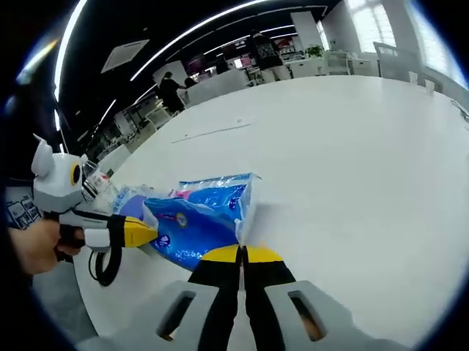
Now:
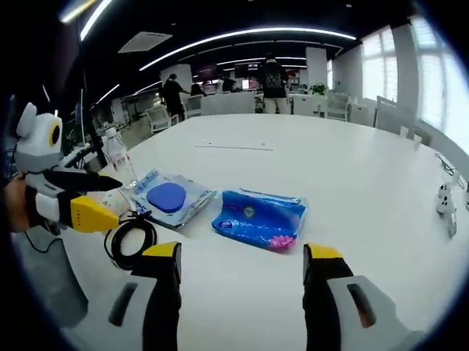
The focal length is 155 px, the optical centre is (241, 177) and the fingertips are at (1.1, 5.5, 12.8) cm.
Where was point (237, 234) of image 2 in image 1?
[175, 252]
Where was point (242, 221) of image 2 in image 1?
[179, 232]
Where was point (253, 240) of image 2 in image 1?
[183, 258]
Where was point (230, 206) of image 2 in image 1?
[164, 216]
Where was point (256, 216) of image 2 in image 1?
[190, 224]
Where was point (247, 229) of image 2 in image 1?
[185, 242]
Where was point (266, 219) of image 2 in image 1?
[201, 225]
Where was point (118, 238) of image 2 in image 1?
[99, 259]
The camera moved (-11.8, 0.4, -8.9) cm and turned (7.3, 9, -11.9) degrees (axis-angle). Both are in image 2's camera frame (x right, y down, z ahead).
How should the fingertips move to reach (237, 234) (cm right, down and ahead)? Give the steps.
Same point in image 1: (175, 252)
Lens distortion: too large to triangulate
Depth by eye ≈ 21.6 cm
Right of the camera ≈ -0.6 cm
Down from the camera ≈ 8.3 cm
From the fingertips = (right, down, depth) - fingertips = (-0.6, 8.3, 21.6) - (1.1, 5.5, 12.8) = (-1.7, 2.8, 8.8) cm
Is that point where the fingertips would close? no
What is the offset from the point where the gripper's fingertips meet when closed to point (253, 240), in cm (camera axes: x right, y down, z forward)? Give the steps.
Same point in image 1: (183, 258)
Lens distortion: too large to triangulate
Depth by eye ≈ 20.4 cm
Right of the camera ≈ 1.6 cm
Down from the camera ≈ 8.8 cm
From the fingertips = (right, down, depth) - fingertips = (1.6, 8.8, 20.4) - (1.1, 5.5, 12.8) = (0.5, 3.3, 7.6) cm
Is that point where the fingertips would close? no
